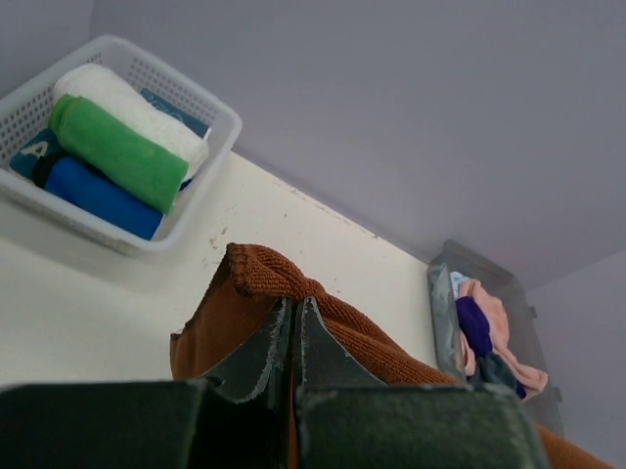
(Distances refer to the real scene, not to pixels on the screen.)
The distance from the spot at (508, 181) to the spot at (505, 197) is 48 millimeters.
The picture puts the spot at (505, 197) at a depth of 820 millimeters.
Measured from the camera, the spot at (521, 97) is 646 millimeters away.
From the camera, the spot at (508, 181) is more distant than the spot at (125, 441) by 754 millimeters.
Behind the spot at (230, 360), at a greater camera distance, sits the spot at (436, 292), by 810 millimeters.
